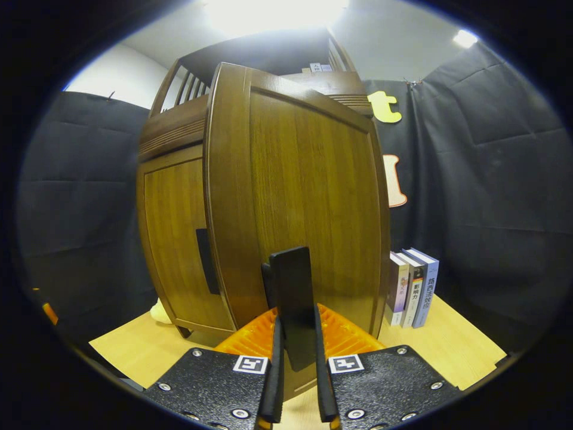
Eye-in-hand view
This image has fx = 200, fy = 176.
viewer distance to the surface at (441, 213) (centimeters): 71
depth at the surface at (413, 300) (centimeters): 33
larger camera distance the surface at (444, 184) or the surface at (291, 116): surface at (444, 184)
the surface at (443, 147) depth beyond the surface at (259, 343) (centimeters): 59
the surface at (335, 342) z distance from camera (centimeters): 8
